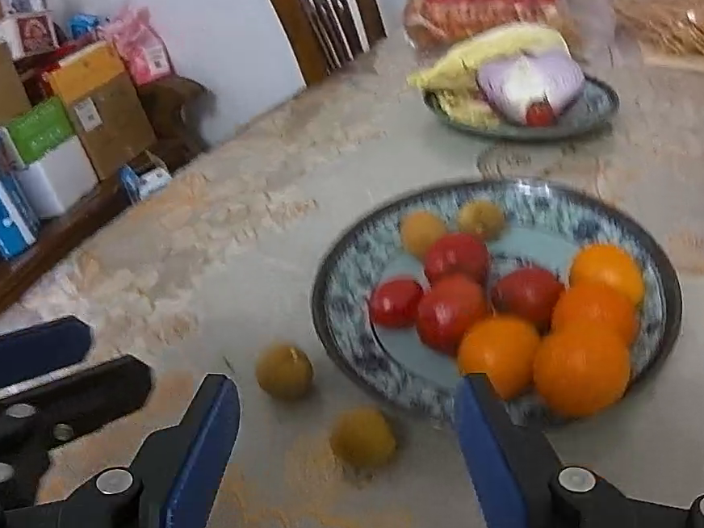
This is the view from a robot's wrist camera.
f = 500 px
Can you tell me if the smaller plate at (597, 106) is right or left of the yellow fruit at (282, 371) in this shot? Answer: Right.
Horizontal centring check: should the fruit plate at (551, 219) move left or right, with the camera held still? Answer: Left.
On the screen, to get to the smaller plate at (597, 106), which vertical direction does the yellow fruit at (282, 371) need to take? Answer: Up.
